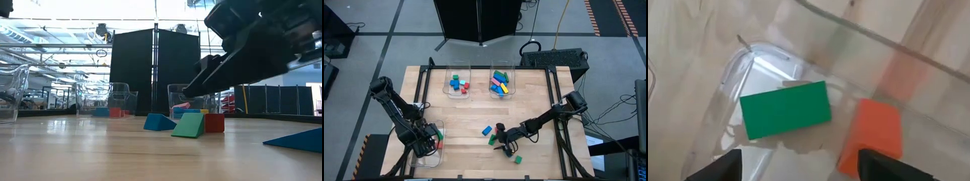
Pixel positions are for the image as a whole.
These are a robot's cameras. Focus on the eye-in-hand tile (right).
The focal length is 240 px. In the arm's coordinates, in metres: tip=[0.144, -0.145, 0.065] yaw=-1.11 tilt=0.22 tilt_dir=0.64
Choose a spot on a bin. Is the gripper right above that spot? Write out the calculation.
Bin: at (759, 56)
Spot straight below the gripper: (792, 130)
Offset right in the picture ≈ -0.027 m
Offset up in the picture ≈ 0.059 m
Picture right, in the arm's axes = (cos(yaw), sin(yaw)) = (cos(-1.11), sin(-1.11)) = (0.445, -0.896)
Picture up, in the arm's axes = (-sin(yaw), cos(yaw)) = (0.896, 0.445)
Move = offset right × picture right + offset up × picture up = -0.027 × (0.445, -0.896) + 0.059 × (0.896, 0.445) = (0.041, 0.050) m
Goal = tip + move = (0.144, -0.145) + (0.041, 0.050) = (0.185, -0.095) m
Distance to move = √(0.041² + 0.050²) = 0.065 m
Lined up (within 0.02 m)? 0.065 ≥ 0.02, so no
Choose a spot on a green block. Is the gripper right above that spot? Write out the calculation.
Green block: at (785, 109)
Spot straight below the gripper: (792, 130)
Offset right in the picture ≈ -0.006 m
Offset up in the picture ≈ 0.020 m
Picture right, in the arm's axes = (cos(yaw), sin(yaw)) = (cos(-1.11), sin(-1.11)) = (0.445, -0.896)
Picture up, in the arm's axes = (-sin(yaw), cos(yaw)) = (0.896, 0.445)
Move = offset right × picture right + offset up × picture up = -0.006 × (0.445, -0.896) + 0.020 × (0.896, 0.445) = (0.015, 0.014) m
Goal = tip + move = (0.144, -0.145) + (0.015, 0.014) = (0.159, -0.131) m
Distance to move = √(0.015² + 0.014²) = 0.021 m
Lined up (within 0.02 m)? 0.021 ≥ 0.02, so no
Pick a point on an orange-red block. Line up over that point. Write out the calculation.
Orange-red block: at (871, 135)
Spot straight below the gripper: (792, 130)
Offset right in the picture ≈ 0.051 m
Offset up in the picture ≈ 0.004 m
Picture right, in the arm's axes = (cos(yaw), sin(yaw)) = (cos(-1.11), sin(-1.11)) = (0.445, -0.896)
Picture up, in the arm's axes = (-sin(yaw), cos(yaw)) = (0.896, 0.445)
Move = offset right × picture right + offset up × picture up = 0.051 × (0.445, -0.896) + 0.004 × (0.896, 0.445) = (0.026, -0.044) m
Goal = tip + move = (0.144, -0.145) + (0.026, -0.044) = (0.170, -0.189) m
Distance to move = √(0.026² + (-0.044)²) = 0.051 m
Lined up already (within 0.02 m)? 0.051 ≥ 0.02, so no
